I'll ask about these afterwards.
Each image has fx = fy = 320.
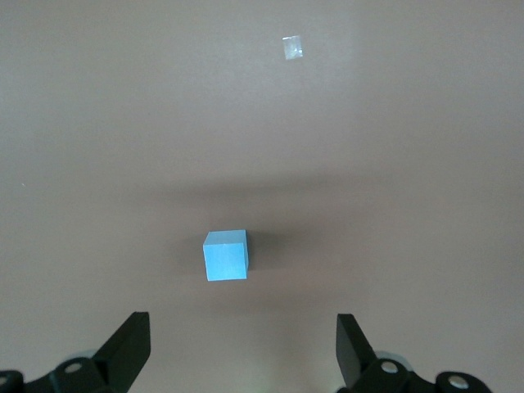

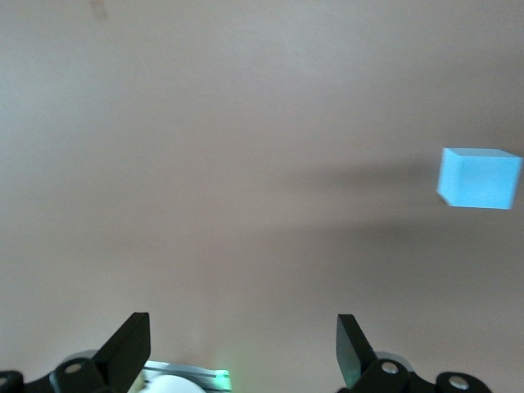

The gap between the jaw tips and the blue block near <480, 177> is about 336mm.
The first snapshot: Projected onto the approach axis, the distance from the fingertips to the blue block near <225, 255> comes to 314mm.
